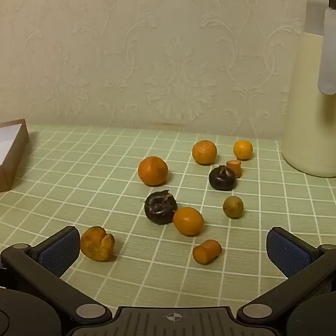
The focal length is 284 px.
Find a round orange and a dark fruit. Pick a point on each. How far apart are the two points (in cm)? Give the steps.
Round orange: pixel (187, 221), depth ≈ 30.3 cm
Dark fruit: pixel (161, 207), depth ≈ 32.7 cm
Gap across the image ≈ 3.2 cm
Depth gap = 32.7 - 30.3 = 2.4 cm
Distance = √(gap across the image² + depth gap²) = √(3.2² + 2.4²) = 4.0 cm
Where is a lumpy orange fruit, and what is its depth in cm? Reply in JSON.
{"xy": [97, 244], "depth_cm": 26.9}
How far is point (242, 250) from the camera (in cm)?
29.1
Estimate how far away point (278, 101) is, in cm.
49.5
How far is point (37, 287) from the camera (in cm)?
6.4
